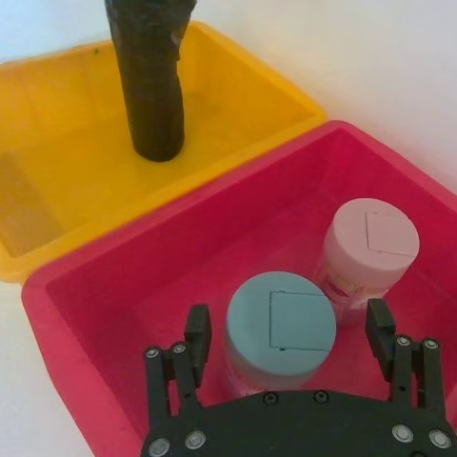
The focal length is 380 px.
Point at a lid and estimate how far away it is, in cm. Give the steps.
Position in the image: (282, 321)
Edge pixels: (227, 324), (335, 324)
Size in pixels = 335 - 227 = 108 px
Actual size ~ 4.8 cm
Depth = focal length * actual size / size in pixels = 380 * 4.8 / 108 = 16.9 cm
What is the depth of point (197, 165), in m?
0.335
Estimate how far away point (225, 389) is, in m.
0.223
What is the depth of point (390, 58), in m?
0.298
